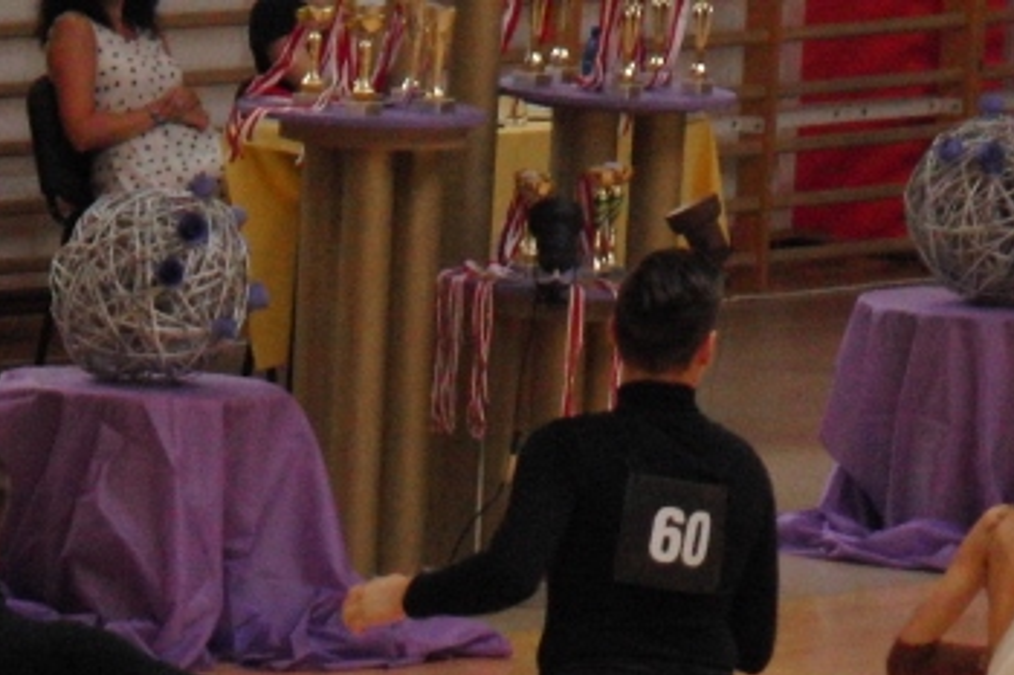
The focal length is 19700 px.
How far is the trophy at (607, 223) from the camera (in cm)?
4320.0
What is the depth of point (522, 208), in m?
43.15
